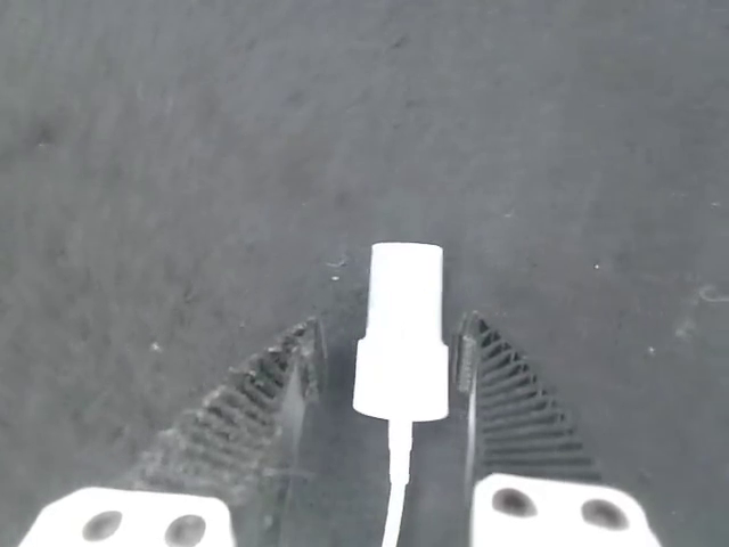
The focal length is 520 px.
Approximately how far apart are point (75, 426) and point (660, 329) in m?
0.162

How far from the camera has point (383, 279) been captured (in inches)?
5.00

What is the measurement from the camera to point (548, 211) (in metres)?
0.145

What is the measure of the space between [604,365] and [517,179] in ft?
0.193

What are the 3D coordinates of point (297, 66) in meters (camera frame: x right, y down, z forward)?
(-0.016, -0.053, 0.136)

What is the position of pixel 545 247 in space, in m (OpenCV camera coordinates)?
(0.053, -0.005, 0.145)

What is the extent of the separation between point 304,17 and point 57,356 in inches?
4.22

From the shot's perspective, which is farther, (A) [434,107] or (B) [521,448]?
(A) [434,107]

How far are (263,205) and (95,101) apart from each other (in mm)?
48

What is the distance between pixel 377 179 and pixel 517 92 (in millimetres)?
46

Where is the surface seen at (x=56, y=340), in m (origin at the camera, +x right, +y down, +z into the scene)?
(-0.075, 0.018, 0.130)

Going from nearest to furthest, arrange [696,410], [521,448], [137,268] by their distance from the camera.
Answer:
[521,448] < [137,268] < [696,410]

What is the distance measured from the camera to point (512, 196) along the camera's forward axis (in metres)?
0.144

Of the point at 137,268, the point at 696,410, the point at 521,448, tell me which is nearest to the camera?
the point at 521,448

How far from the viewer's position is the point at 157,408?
0.133 meters

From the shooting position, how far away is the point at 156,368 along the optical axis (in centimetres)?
13.3

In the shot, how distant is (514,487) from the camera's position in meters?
0.076

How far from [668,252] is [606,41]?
0.205 feet

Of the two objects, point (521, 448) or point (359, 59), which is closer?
point (521, 448)

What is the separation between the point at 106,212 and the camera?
0.428 ft

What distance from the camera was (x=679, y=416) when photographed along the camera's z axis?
15.2 cm

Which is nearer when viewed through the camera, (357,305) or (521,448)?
(521,448)

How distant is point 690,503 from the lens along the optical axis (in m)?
0.153
